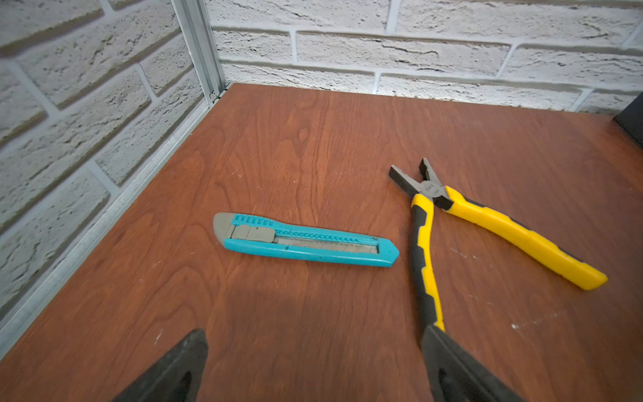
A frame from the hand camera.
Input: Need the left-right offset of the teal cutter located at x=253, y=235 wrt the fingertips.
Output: Probably 53mm to the left.
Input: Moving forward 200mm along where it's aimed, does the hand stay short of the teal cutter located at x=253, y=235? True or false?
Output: False
